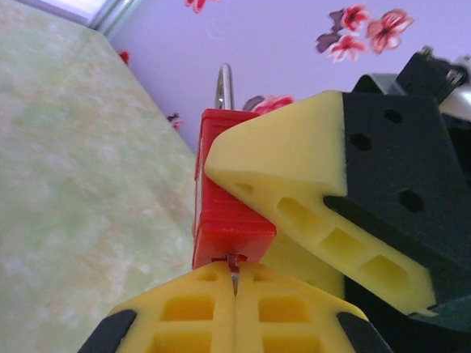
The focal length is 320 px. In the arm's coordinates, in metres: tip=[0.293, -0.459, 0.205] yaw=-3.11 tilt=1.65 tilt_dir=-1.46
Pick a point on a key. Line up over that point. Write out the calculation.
Key: pixel (232, 262)
Going straight down, the gripper lands at: (235, 257)
Offset right in the picture ≈ -0.004 m
Offset up in the picture ≈ -0.008 m
Picture right, in the arm's axes = (cos(yaw), sin(yaw)) = (cos(-3.11), sin(-3.11)) = (-1.000, -0.032)
Picture up, in the arm's axes = (-sin(yaw), cos(yaw)) = (0.032, -1.000)
Move = offset right · picture right + offset up · picture up = -0.004 · (-1.000, -0.032) + (-0.008) · (0.032, -1.000) = (0.004, 0.008) m
Goal = tip + move = (0.293, -0.459) + (0.004, 0.008) = (0.297, -0.451) m
Length of the move = √(0.004² + 0.008²) = 0.009 m
Lined up already (within 0.02 m)? 0.009 < 0.02, so yes
